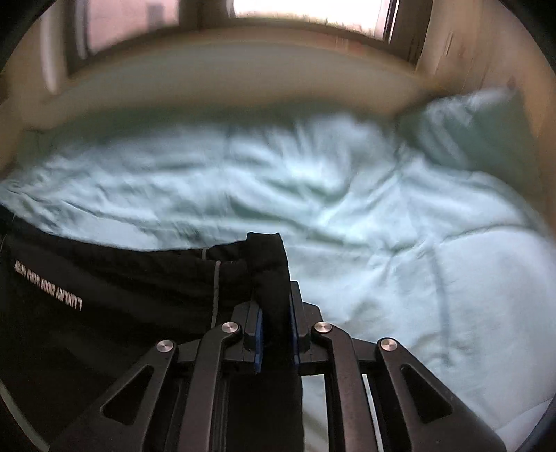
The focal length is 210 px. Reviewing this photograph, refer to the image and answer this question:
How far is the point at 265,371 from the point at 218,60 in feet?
1.823

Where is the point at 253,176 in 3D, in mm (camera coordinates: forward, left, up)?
(355, 40, 93)

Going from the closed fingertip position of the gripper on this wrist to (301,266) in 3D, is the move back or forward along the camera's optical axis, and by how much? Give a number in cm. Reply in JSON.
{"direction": "forward", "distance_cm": 14.5}

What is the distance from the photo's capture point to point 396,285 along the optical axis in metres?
0.246

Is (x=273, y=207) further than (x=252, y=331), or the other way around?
(x=273, y=207)

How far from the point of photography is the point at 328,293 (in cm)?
25.1

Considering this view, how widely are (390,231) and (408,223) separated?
3.6cm

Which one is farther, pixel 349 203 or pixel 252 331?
pixel 349 203

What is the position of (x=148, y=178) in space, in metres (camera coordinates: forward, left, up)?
(0.352, 0.249, 0.101)

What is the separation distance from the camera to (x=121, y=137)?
40.3 cm

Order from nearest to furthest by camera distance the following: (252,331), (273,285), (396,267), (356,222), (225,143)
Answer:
(252,331) → (273,285) → (396,267) → (356,222) → (225,143)

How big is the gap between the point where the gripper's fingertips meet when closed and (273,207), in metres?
0.209

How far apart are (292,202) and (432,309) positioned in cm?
26.0

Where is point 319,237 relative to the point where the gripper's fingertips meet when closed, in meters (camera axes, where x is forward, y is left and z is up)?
(0.172, -0.061, 0.026)

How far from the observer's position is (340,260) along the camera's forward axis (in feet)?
0.915

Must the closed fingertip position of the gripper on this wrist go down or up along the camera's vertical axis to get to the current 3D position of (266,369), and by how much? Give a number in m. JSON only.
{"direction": "down", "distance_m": 0.035}

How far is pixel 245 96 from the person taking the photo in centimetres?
44.2

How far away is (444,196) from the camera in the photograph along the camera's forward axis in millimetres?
285

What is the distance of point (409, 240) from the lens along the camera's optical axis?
278 millimetres

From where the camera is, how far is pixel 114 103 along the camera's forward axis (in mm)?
416

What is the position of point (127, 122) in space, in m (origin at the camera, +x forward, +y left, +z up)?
(0.423, 0.412, 0.298)

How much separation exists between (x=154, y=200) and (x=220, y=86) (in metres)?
0.321

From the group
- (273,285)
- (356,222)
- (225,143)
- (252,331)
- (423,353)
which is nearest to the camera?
(252,331)

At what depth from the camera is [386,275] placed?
0.259 m

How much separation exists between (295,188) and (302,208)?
42 millimetres

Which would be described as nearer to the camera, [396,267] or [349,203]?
[396,267]

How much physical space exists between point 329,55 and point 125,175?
514mm
